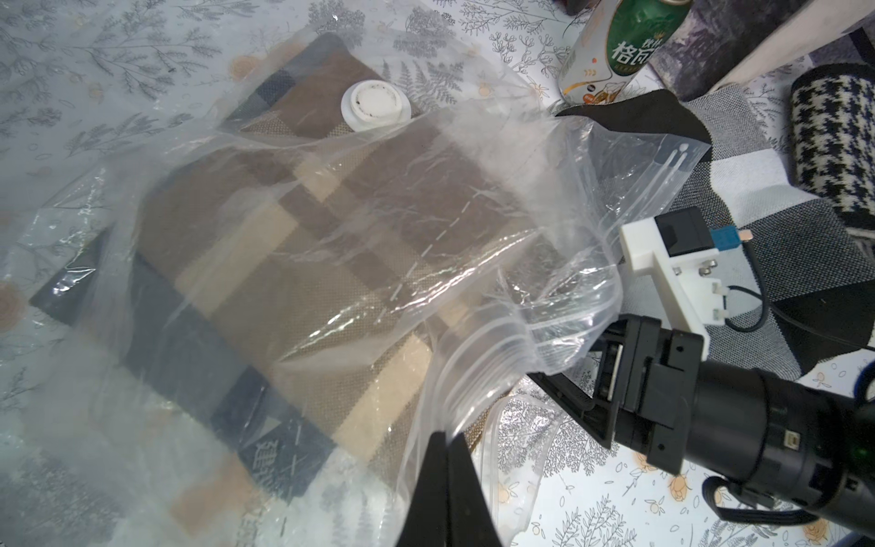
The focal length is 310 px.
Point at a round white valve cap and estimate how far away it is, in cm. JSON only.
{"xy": [377, 105], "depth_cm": 28.4}
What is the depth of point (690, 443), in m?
0.16
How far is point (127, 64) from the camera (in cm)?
27.6
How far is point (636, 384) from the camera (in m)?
0.17
